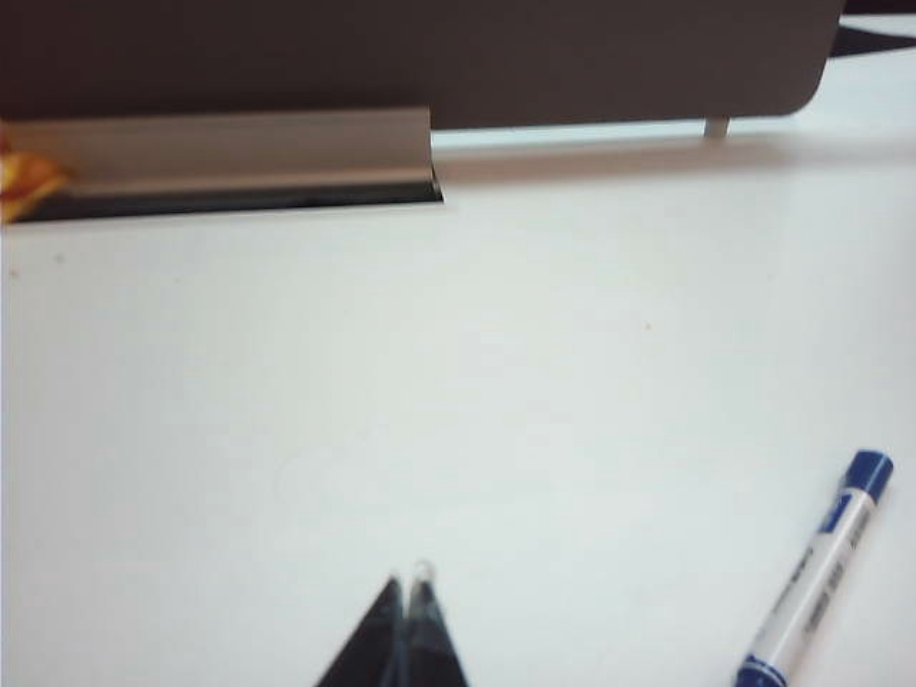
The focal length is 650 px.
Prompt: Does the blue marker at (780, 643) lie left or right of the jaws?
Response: It's right for the blue marker at (780, 643).

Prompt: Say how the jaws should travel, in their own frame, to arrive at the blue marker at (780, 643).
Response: Move 11.5 cm right, 11.8 cm down and 8.3 cm forward.

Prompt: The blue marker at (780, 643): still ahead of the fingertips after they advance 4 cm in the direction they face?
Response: Yes

